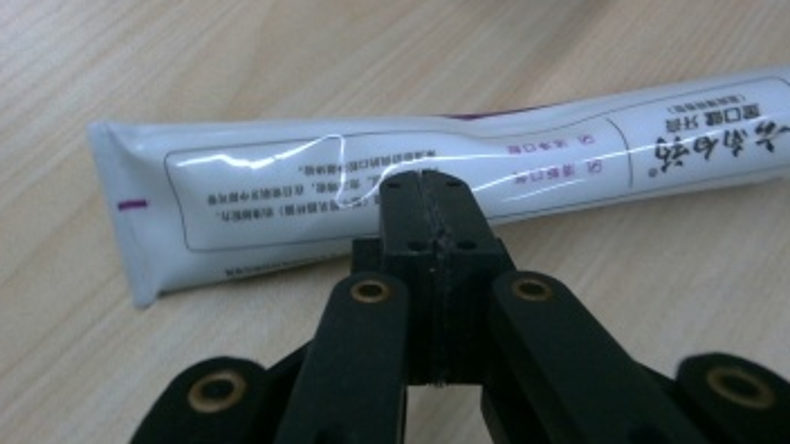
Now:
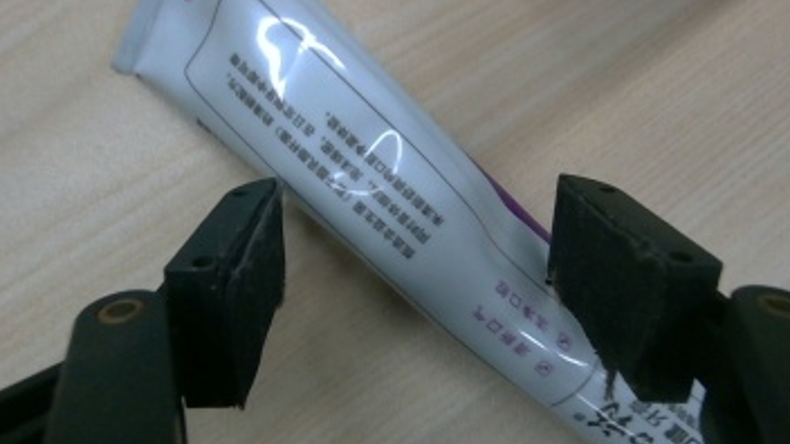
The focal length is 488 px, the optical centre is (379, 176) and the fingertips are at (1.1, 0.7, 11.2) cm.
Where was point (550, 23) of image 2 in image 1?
[494, 21]
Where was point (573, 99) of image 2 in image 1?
[535, 68]
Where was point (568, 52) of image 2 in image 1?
[517, 37]
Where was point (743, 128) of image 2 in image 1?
[696, 51]
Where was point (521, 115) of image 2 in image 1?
[496, 89]
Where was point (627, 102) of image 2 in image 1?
[583, 57]
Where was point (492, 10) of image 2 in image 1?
[445, 24]
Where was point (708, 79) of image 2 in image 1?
[646, 24]
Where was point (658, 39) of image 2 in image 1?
[590, 8]
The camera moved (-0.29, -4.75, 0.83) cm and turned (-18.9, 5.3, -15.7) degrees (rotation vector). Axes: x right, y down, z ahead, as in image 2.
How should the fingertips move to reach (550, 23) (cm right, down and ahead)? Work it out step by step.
In image 1: (494, 21)
Lens distortion: small
With the camera's turn undone = (494, 21) rotated by (18.9, -5.3, 15.7) degrees = (529, -137)
Parallax in y = -137 - 23 = -160 px
Pixels from centre = -137 - 176 = -313 px
Depth = (focal length * move down - pixels from centre * move ahead) / parallax = (488 * (-4.75) - (-313) * 0.83) / (-160) = (-2318 - (-259.79)) / (-160) = -2058.21 / (-160) = 12.9 cm
Right of the camera = (x - centre x) * depth / focal length = (550 - 379) * 12.9 / 488 = 4.5 cm
Down from the camera = (y - centre y) * depth / focal length = (23 - 176) * 12.9 / 488 = -4.0 cm
From the fingertips = (right, down, depth) - fingertips = (4.5, -4.0, 12.9) - (1.1, 0.7, 11.2) = (3.4, -4.7, 1.7) cm
Between the fingers? no
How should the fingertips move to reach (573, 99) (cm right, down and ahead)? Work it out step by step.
In image 1: (535, 68)
Lens distortion: small
With the camera's turn undone = (535, 68) rotated by (18.9, -5.3, 15.7) degrees = (551, -65)
Parallax in y = -65 - 99 = -164 px
Pixels from centre = -65 - 176 = -241 px
Depth = (focal length * move down - pixels from centre * move ahead) / parallax = (488 * (-4.75) - (-241) * 0.83) / (-164) = (-2318 - (-200.03)) / (-164) = -2117.97 / (-164) = 12.9 cm
Right of the camera = (x - centre x) * depth / focal length = (573 - 379) * 12.9 / 488 = 5.1 cm
Down from the camera = (y - centre y) * depth / focal length = (99 - 176) * 12.9 / 488 = -2.0 cm
From the fingertips = (right, down, depth) - fingertips = (5.1, -2.0, 12.9) - (1.1, 0.7, 11.2) = (4.0, -2.7, 1.7) cm
Between the fingers? no
